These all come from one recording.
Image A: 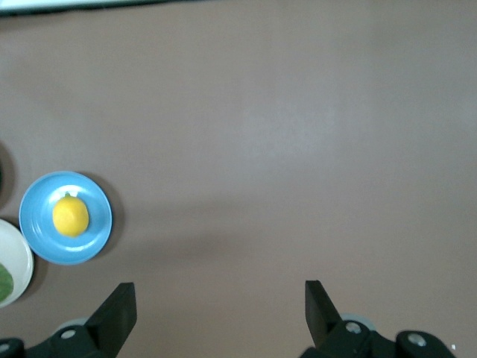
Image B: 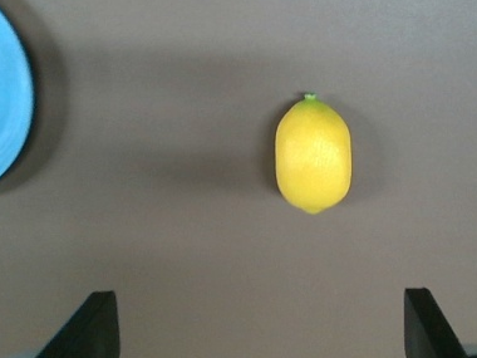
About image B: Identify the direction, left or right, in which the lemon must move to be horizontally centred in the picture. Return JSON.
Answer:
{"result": "left"}
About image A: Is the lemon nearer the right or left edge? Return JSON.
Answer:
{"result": "left"}
